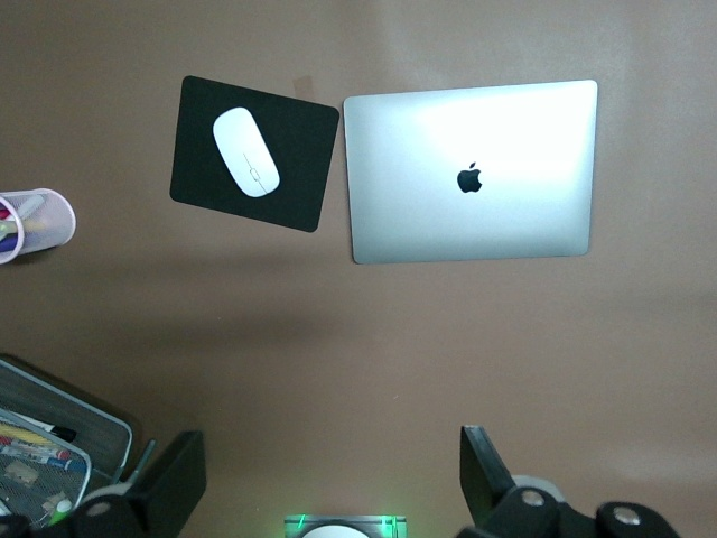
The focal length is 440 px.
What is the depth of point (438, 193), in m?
0.552
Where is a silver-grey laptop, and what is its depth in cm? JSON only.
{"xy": [476, 173], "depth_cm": 54.2}
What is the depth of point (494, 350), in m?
0.603
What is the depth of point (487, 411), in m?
0.626
